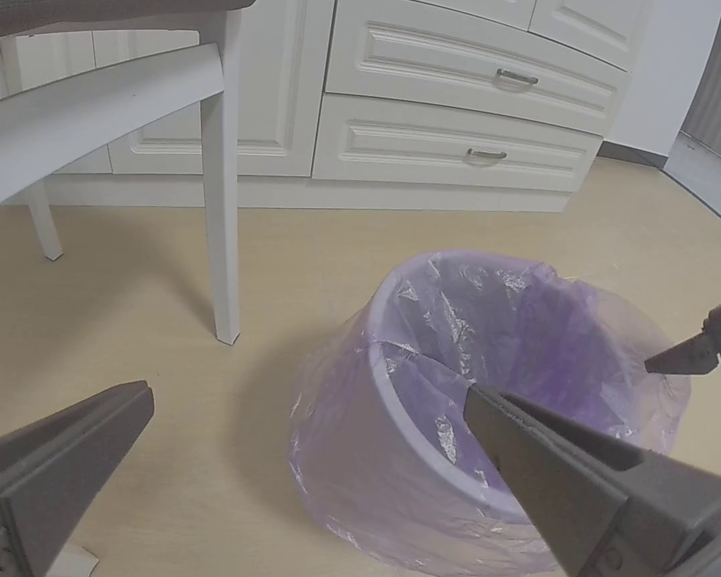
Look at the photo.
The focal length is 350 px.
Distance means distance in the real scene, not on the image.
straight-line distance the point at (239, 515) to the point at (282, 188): 57.5 centimeters
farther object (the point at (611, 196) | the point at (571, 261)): the point at (611, 196)
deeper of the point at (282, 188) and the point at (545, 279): the point at (282, 188)
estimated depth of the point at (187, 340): 45.2 centimeters
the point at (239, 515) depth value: 32.9 centimeters
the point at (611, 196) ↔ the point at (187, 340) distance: 153.3 centimeters
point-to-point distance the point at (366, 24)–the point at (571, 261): 72.2 centimeters
